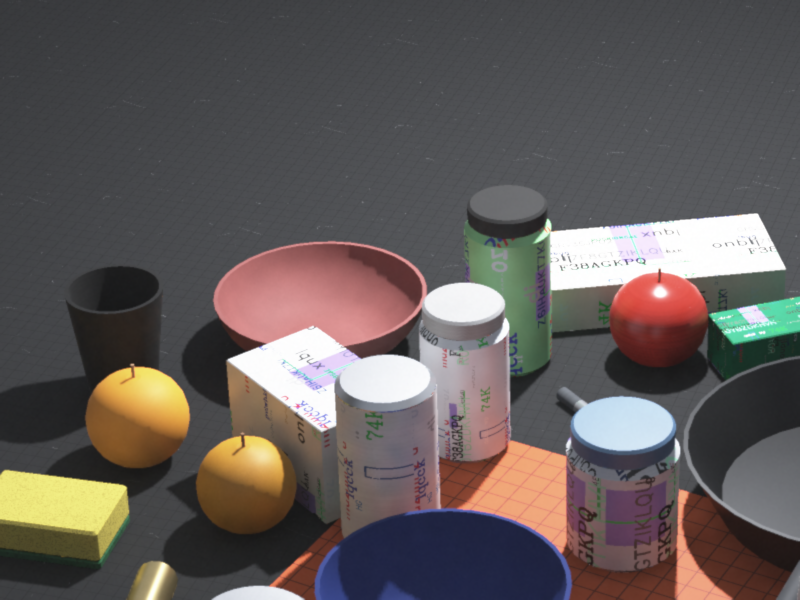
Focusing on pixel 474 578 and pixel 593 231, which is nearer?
pixel 474 578

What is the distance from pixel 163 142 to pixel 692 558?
751mm

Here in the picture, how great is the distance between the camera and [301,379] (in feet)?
5.69

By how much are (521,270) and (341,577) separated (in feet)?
1.05

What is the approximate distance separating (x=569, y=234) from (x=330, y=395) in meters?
0.34

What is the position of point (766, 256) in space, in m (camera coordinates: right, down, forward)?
(0.278, -0.033, 1.941)

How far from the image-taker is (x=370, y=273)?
196.0cm

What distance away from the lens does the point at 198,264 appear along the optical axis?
6.688 ft

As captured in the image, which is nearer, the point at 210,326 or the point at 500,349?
the point at 500,349

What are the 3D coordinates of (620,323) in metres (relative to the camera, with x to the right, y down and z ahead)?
(0.160, 0.017, 1.856)

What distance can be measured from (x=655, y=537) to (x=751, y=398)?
17.9 cm

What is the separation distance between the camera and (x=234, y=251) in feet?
6.74

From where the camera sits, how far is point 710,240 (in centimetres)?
196.5

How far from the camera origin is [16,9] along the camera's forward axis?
249.1 cm

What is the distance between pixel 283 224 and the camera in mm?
2092

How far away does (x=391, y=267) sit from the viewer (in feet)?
6.39

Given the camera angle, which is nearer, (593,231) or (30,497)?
(30,497)
